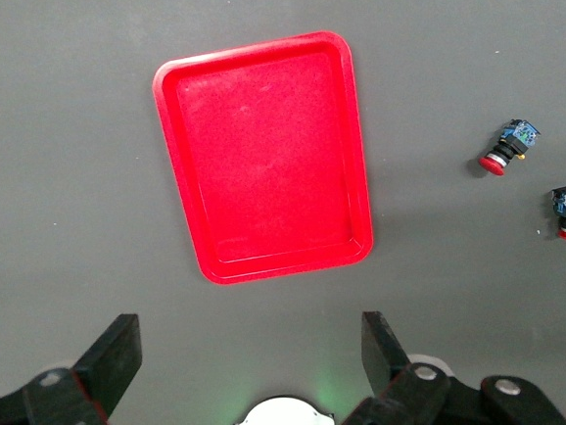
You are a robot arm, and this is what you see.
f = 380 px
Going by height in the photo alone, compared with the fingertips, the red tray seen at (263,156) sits higher.
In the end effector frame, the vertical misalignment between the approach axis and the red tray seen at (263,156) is 8.3 centimeters up.
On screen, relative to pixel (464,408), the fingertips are higher.
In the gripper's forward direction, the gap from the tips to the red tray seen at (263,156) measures 40.1 centimeters.
